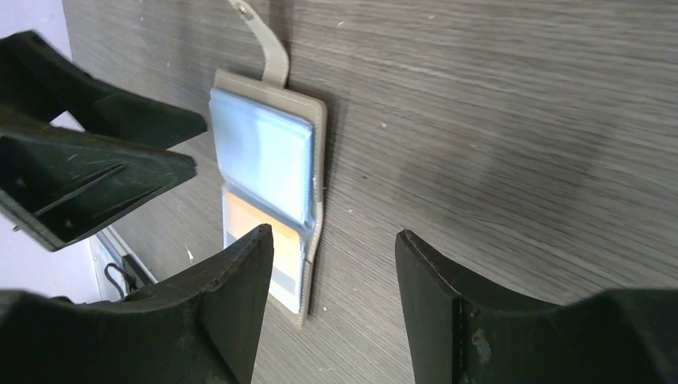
further back: the point at 12,143 or the point at 197,70: The point at 197,70
depth offset the holder seen at 268,176 relative to the point at 518,138: 85 millimeters
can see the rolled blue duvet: False
the point at 620,117 distance from lens: 107 millimeters
